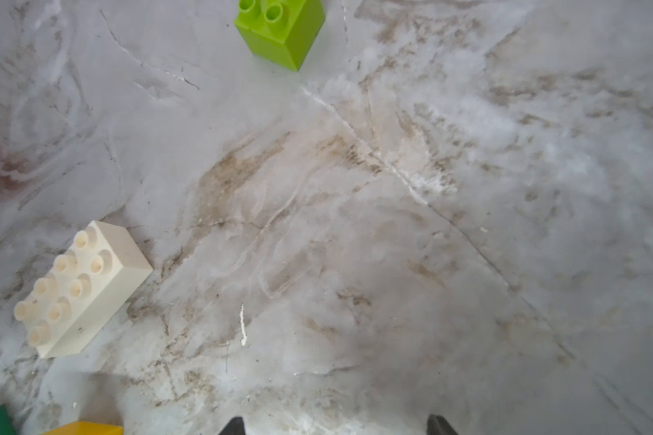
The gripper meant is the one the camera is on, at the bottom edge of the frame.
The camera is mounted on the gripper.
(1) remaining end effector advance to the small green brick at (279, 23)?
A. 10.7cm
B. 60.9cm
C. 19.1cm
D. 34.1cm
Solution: A. 10.7cm
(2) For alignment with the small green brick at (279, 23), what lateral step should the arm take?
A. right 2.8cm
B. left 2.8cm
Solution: B. left 2.8cm
